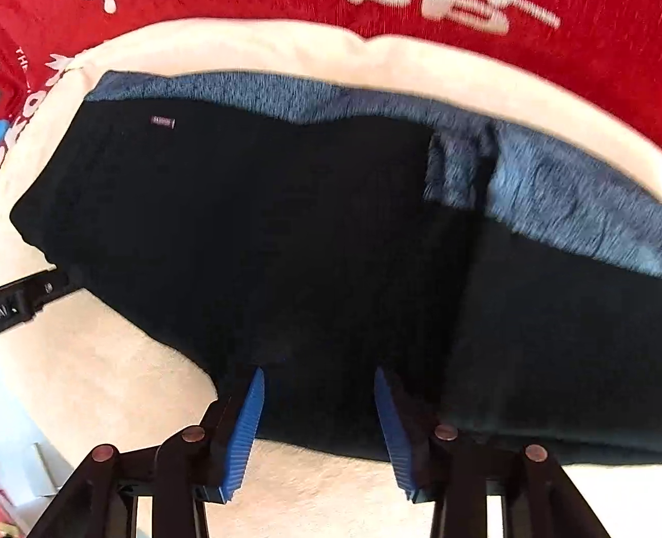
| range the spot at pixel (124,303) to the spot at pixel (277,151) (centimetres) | 13.2 |
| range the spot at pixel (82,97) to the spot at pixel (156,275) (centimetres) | 29.9 |
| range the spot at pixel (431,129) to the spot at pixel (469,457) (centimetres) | 14.8 |
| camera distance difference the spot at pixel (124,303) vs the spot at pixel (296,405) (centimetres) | 3.5 |
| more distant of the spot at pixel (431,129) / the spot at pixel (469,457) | spot at pixel (431,129) |
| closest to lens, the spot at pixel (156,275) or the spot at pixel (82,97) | spot at pixel (156,275) |
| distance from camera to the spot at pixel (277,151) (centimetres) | 16.8 |
